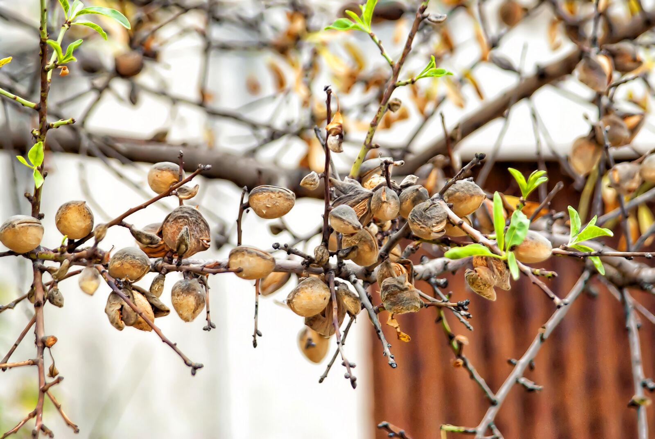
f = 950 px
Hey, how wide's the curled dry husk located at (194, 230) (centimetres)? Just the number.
3.2
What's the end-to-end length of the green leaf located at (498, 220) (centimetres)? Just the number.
3.7
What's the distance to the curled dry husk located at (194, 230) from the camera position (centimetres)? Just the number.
67.2
